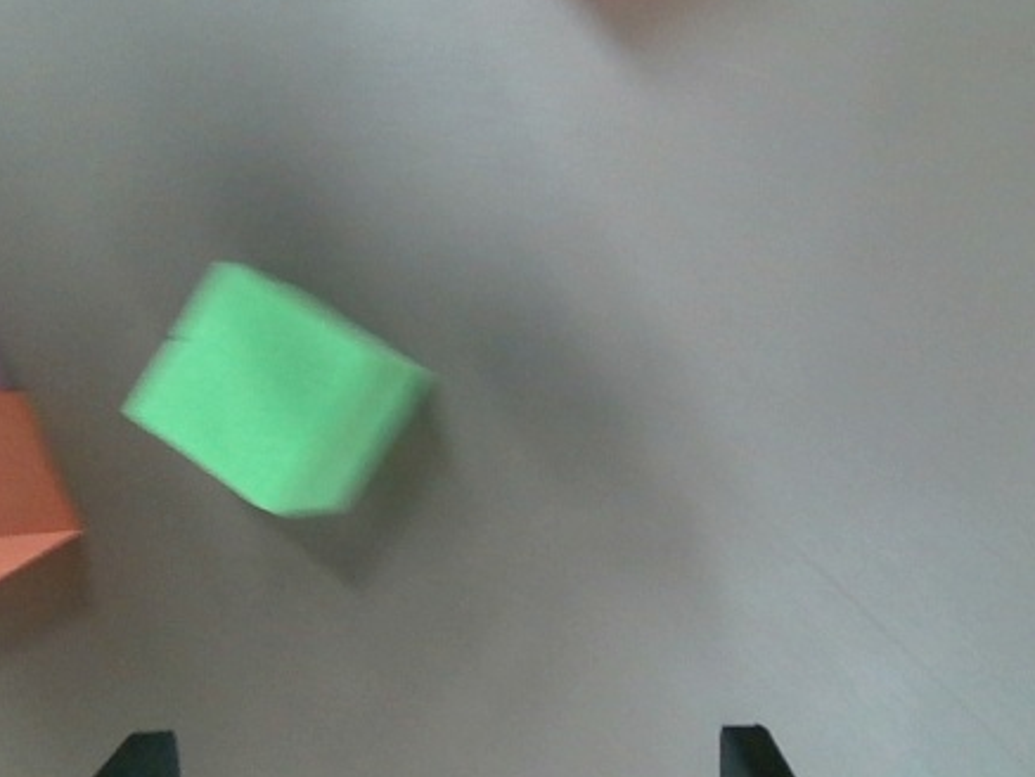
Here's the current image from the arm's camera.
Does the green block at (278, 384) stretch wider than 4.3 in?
No

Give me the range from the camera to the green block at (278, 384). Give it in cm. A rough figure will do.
~29 cm

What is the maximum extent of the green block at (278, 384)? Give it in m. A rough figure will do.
~0.09 m

